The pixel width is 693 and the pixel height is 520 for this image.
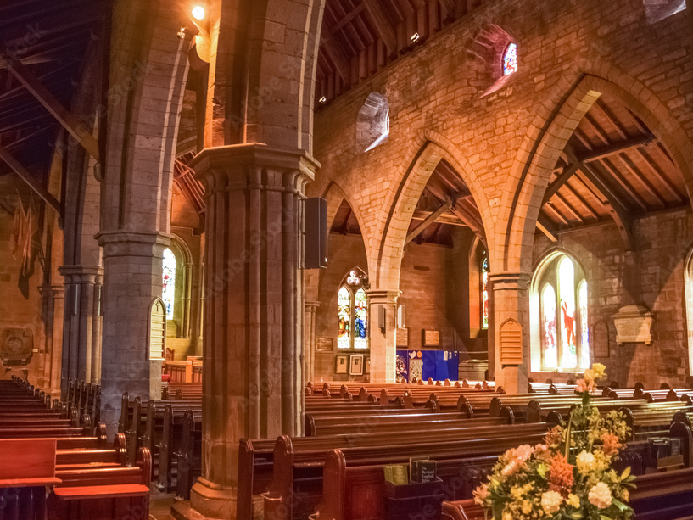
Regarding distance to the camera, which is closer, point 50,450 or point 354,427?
point 50,450

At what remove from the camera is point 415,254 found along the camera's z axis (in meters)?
23.9

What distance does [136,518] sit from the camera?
11.7 ft

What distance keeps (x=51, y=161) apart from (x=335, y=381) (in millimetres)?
10668

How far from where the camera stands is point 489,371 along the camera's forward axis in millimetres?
18090

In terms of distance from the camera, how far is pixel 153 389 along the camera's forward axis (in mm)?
9443

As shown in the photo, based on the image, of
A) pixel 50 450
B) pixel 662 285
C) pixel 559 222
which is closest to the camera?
pixel 50 450

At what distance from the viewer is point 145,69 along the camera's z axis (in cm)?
933

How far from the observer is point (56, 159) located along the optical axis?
15.9 m

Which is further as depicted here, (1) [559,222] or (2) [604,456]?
(1) [559,222]

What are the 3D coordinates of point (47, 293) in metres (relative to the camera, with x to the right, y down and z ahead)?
(-7.39, 0.84, 16.61)

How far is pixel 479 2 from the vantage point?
44.4ft

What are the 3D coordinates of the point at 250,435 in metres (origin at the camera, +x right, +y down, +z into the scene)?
(-0.78, 1.42, 5.50)

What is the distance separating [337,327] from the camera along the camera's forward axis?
2219 cm

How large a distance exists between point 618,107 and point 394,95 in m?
4.86

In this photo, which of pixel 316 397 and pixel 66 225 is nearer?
pixel 316 397

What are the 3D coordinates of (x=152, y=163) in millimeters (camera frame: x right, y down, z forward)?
(-2793, -1390, 9666)

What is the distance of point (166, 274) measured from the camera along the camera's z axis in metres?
22.8

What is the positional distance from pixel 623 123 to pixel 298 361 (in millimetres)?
11000

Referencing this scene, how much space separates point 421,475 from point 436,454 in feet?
3.20

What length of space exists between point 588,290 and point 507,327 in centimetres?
682

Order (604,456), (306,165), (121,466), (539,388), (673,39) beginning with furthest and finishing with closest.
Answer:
(539,388) > (673,39) > (306,165) > (121,466) > (604,456)

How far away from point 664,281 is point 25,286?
655 inches
